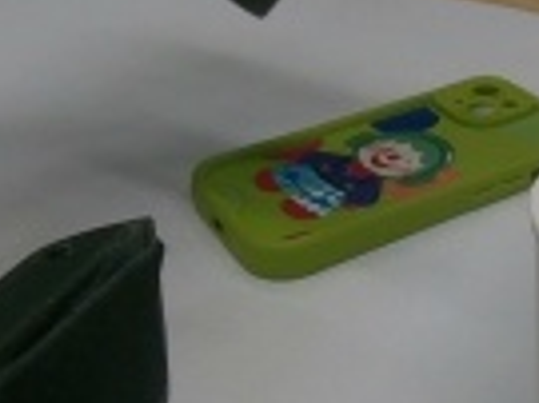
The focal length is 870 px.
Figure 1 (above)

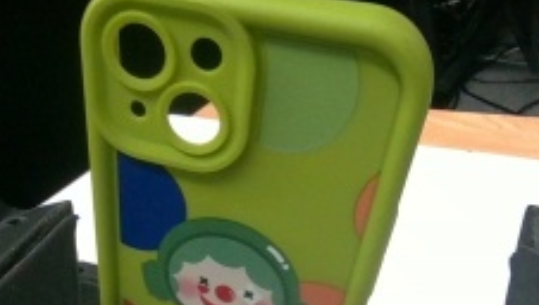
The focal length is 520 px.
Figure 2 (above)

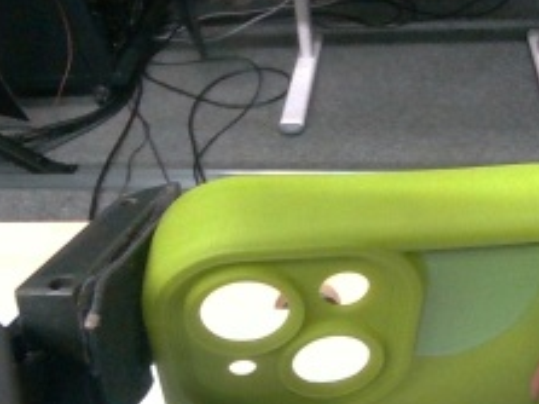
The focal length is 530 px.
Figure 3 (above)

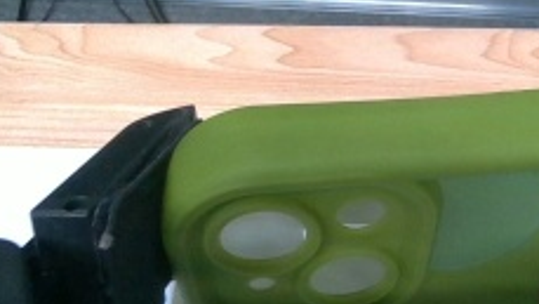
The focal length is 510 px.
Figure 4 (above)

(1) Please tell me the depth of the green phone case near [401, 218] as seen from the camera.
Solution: It's roughly 0.075 m from the lens.
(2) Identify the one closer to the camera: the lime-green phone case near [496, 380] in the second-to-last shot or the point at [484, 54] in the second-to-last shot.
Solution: Going with the lime-green phone case near [496, 380] in the second-to-last shot.
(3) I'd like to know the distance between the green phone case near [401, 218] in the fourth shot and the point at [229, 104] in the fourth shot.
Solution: approx 0.219 m
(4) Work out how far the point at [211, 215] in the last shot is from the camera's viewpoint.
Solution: I'd say 0.075 m.
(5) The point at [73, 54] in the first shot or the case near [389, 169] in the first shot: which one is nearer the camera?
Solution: The case near [389, 169] in the first shot is closer.
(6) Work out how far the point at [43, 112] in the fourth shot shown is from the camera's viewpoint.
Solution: The depth is 0.299 m.
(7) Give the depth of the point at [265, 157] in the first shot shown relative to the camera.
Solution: Somewhere near 0.348 m.
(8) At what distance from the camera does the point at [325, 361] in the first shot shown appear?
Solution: Its depth is about 0.258 m.
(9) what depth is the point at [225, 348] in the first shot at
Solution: Close to 0.270 m.
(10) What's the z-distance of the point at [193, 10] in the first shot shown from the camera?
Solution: Roughly 0.536 m from the viewpoint.
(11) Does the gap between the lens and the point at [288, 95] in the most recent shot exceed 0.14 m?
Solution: yes
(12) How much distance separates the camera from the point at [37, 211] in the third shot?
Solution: Somewhere near 1.437 m.
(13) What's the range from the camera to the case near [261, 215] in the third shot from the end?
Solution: Approximately 0.123 m.
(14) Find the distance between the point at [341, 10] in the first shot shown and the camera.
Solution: It's roughly 0.518 m from the lens.
